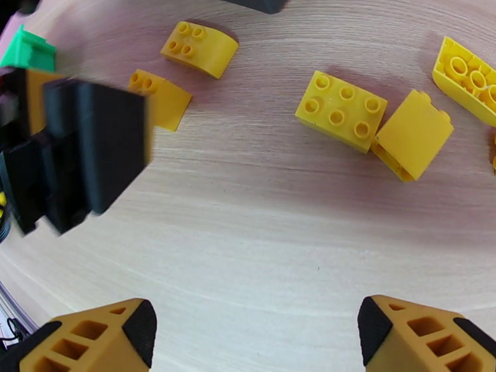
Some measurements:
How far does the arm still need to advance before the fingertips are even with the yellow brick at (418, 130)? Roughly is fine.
6 centimeters
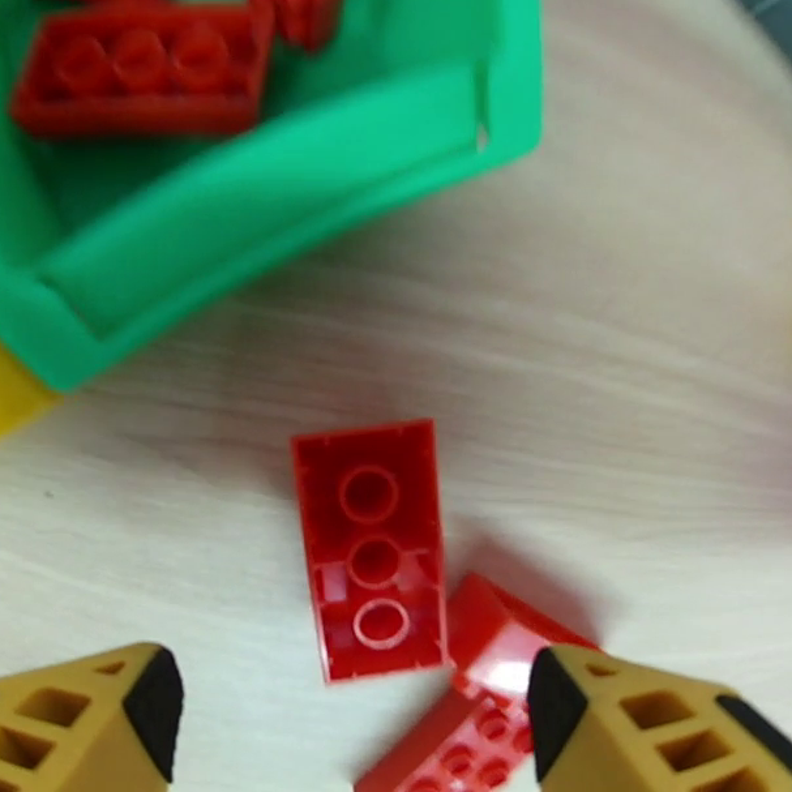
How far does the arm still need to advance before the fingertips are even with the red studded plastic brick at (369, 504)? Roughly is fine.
4 centimeters
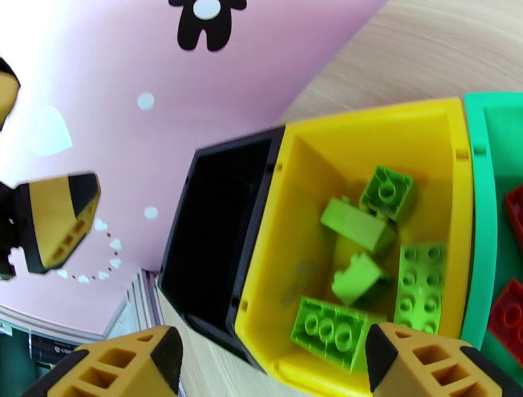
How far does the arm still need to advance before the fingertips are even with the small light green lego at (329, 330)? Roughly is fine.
4 centimeters
